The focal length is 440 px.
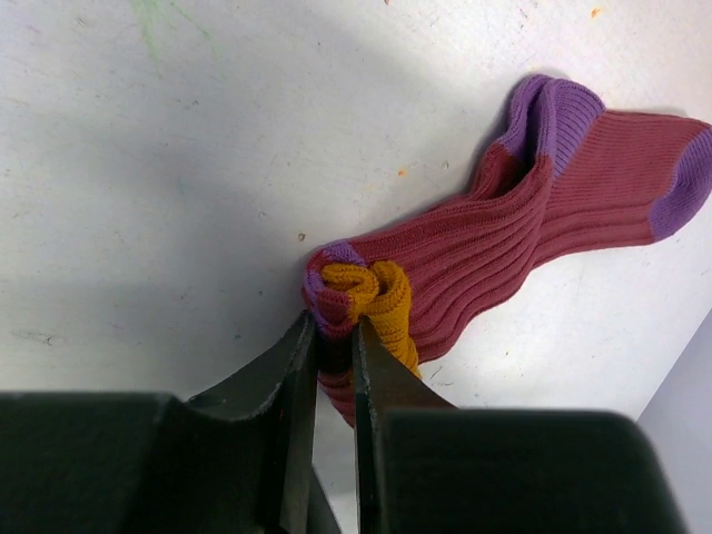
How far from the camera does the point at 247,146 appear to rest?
0.121 meters

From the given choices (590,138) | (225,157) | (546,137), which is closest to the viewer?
(225,157)

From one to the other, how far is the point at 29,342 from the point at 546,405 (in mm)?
344

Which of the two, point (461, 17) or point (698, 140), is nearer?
point (461, 17)

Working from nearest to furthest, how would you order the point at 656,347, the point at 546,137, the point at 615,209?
the point at 546,137 < the point at 615,209 < the point at 656,347

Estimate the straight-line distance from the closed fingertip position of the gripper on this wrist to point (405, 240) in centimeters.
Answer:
4.0

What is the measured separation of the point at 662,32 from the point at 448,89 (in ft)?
0.452

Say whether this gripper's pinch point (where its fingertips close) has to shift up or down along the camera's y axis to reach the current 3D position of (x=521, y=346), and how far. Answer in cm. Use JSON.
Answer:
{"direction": "down", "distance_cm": 3.0}

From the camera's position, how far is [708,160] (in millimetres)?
235

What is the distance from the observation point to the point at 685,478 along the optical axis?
0.561 meters

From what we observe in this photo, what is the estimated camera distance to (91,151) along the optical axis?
101 mm

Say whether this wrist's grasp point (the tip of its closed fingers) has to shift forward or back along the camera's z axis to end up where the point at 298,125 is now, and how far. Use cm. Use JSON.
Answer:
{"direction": "back", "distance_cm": 2.3}

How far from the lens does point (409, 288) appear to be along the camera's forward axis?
6.21 inches

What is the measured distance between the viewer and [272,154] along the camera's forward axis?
0.413 ft

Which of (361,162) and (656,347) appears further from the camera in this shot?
(656,347)

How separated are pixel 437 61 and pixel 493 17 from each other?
0.027 meters

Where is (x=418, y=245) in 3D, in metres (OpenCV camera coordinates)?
(0.025, -0.009, 0.166)

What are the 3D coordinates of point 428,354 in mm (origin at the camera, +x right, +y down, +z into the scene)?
(33, 37, 193)

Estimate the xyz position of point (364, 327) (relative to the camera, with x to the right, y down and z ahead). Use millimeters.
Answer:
(3, 17, 127)

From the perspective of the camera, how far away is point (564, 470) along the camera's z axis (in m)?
0.031

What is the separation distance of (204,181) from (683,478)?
0.712 metres

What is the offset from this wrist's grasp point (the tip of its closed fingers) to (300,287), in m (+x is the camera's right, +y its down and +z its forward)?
(-0.013, -0.011, 0.004)

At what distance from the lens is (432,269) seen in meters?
0.174

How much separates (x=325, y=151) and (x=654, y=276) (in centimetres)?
33.7

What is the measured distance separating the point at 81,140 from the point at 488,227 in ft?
0.462

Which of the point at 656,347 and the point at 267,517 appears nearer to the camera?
the point at 267,517

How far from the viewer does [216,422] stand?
0.042m
